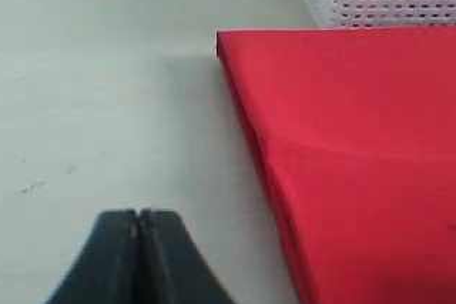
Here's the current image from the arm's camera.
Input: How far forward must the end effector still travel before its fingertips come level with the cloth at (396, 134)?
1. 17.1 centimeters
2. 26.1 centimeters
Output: 2
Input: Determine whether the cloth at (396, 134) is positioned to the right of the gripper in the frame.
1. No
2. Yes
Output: 2
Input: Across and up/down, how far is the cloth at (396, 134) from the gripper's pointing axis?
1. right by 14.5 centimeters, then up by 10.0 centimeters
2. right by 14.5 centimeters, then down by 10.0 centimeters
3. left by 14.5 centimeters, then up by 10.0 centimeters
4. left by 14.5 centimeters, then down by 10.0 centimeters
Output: 2
